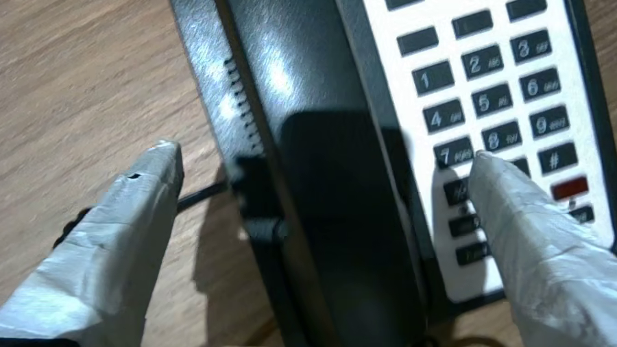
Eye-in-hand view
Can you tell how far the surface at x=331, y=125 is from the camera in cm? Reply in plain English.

The camera's distance to the surface at x=331, y=125 comes out to 13.1 cm.

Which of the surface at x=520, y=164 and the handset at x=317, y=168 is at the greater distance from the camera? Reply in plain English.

Seen from the camera, of the surface at x=520, y=164 and the handset at x=317, y=168 the further one is the surface at x=520, y=164.

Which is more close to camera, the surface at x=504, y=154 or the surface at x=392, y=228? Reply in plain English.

Of the surface at x=504, y=154 and the surface at x=392, y=228, nearest the camera position is the surface at x=392, y=228.

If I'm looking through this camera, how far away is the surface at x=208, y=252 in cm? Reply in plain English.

Measured from the camera, the surface at x=208, y=252 is 21.6 cm away.

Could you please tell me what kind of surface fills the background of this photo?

A brown wood-grain surface

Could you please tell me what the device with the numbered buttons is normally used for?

Making and receiving phone calls

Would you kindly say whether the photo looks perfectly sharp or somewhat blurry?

Somewhat blurry

